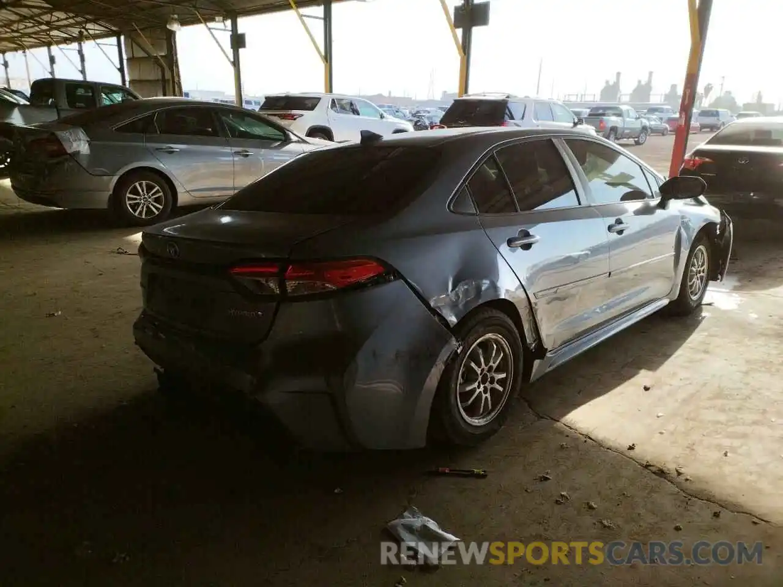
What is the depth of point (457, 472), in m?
2.455
